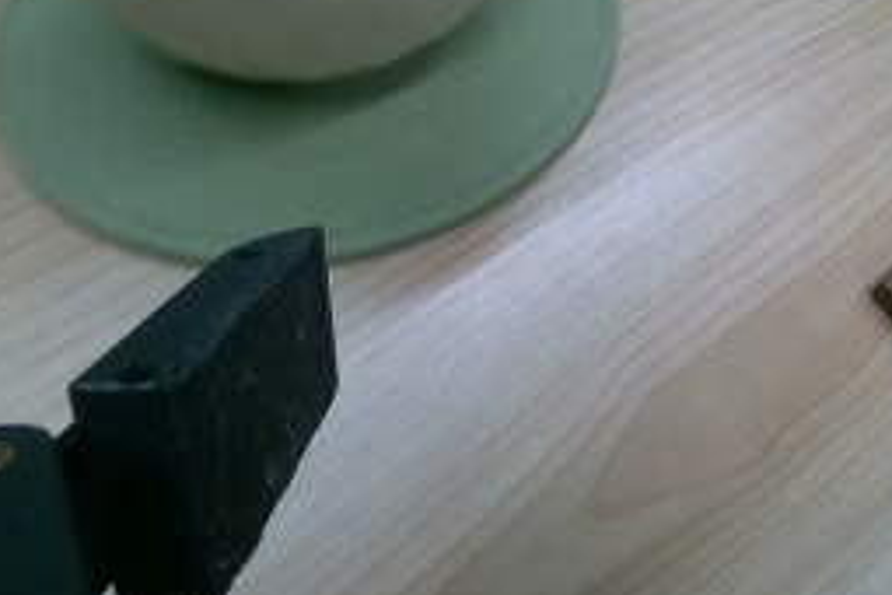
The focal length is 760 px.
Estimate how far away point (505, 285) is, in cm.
16.2
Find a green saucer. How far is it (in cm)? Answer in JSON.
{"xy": [194, 162], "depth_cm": 17.2}
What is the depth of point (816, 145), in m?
0.186
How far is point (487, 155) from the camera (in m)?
0.176
